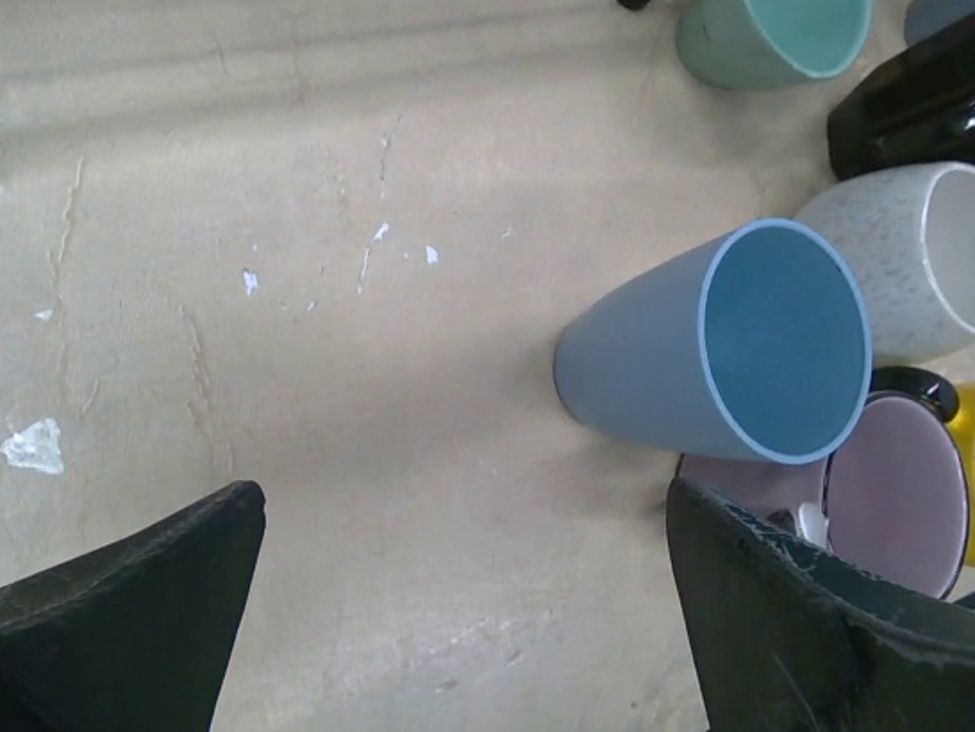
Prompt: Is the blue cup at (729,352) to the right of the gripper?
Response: Yes

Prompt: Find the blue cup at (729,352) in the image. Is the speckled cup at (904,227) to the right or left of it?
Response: Right

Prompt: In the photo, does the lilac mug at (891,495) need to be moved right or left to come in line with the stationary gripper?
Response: Left

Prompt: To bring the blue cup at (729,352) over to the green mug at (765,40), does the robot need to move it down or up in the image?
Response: Up

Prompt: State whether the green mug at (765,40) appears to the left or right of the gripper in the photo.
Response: Right

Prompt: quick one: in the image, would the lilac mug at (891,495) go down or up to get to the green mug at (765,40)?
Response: Up

